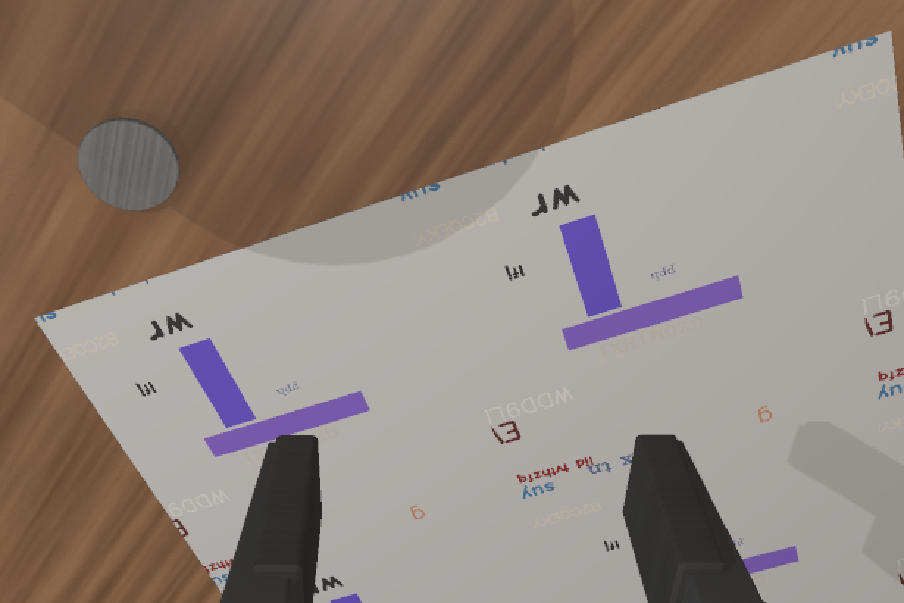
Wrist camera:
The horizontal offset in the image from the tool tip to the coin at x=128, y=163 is 7.2 centimeters left.
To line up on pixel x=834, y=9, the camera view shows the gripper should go up.
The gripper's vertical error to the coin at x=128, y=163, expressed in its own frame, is 0.4 centimeters up.
